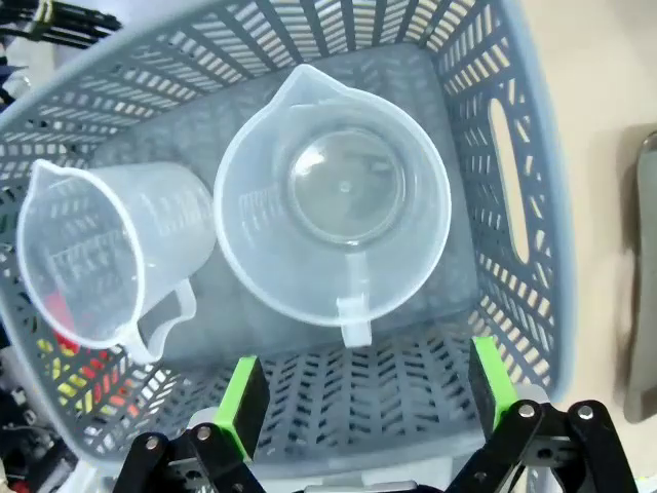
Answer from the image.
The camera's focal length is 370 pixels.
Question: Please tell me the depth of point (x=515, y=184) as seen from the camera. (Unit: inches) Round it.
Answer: 10 inches from the camera.

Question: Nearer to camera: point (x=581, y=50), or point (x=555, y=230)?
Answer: Point (x=555, y=230) is closest.

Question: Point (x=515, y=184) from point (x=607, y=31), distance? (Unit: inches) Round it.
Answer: Roughly 7 inches in a straight line.

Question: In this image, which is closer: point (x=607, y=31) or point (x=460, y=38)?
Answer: Point (x=460, y=38), I think.

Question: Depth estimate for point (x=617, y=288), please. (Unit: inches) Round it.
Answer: Close to 10 inches.

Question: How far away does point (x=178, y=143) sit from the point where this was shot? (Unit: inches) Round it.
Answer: The depth is 10 inches.

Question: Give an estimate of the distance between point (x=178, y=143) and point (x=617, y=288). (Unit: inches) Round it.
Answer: It comes to 15 inches.

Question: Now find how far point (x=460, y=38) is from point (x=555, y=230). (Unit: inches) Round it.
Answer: Just about 5 inches.

